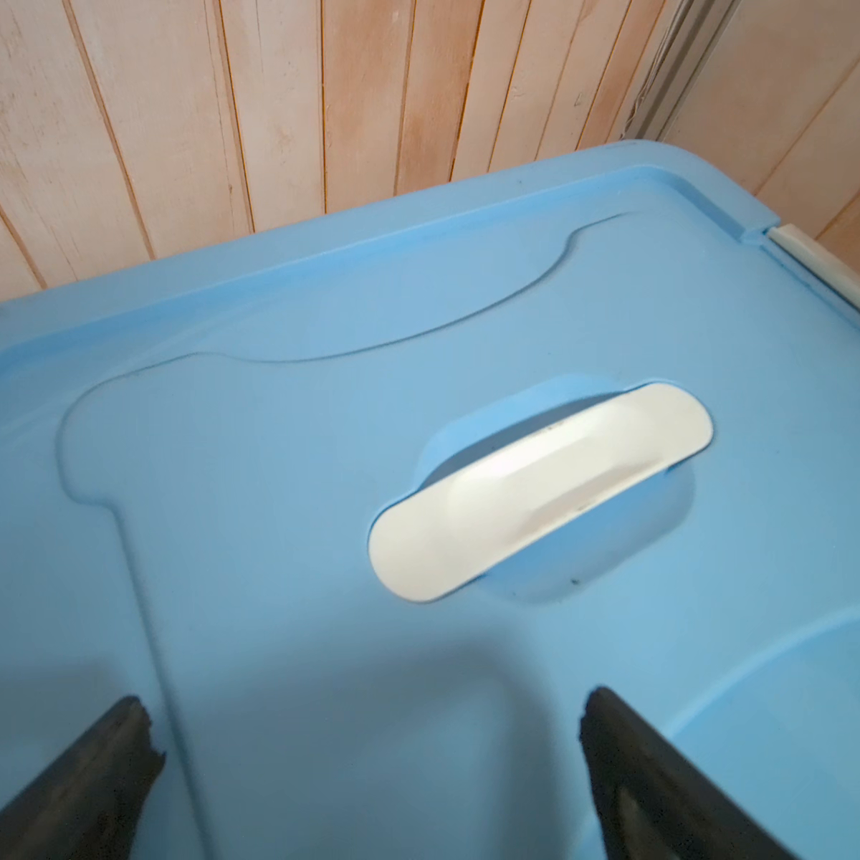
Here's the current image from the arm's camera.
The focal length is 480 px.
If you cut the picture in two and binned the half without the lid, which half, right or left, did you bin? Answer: Right
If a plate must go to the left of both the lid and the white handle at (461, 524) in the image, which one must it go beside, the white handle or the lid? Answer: The lid
